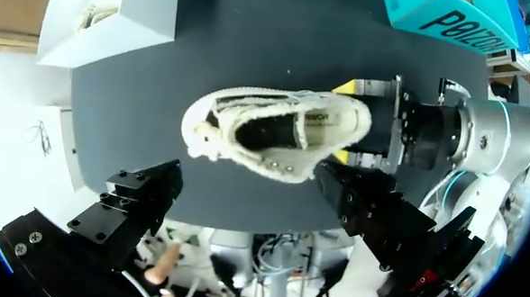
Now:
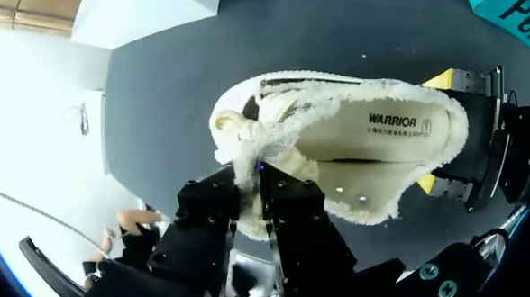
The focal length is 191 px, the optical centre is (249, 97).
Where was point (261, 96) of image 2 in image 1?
[218, 111]
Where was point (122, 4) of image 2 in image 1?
[93, 35]
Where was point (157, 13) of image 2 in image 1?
[123, 40]
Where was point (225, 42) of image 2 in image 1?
[184, 64]
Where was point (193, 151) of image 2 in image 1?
[167, 155]
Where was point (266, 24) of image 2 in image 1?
[217, 49]
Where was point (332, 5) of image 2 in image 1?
[269, 32]
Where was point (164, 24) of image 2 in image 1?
[127, 47]
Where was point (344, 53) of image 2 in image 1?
[278, 70]
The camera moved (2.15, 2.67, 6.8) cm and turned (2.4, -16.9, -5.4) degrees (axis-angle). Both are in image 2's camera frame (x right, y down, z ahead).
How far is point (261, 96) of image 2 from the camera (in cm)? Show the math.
Match in image 1: (218, 111)
Lens distortion: small
With the camera's turn undone = (218, 111) rotated by (-2.4, 16.9, 5.4) degrees = (273, 119)
Disparity in y = 119 − 96 = 23 px
Pixels from centre = 119 − 97 = 22 px
Depth = (focal length × move down − pixels from centre × move ahead) / disparity = (191 × 2.67 − 22 × 6.8) / 23 = (509.97 − 149.6) / 23 = 360.37 / 23 = 15.7 cm
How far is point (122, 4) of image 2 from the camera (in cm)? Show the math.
Match in image 1: (93, 35)
Lens distortion: too large to triangulate
Depth by eye ≈ 19.7 cm
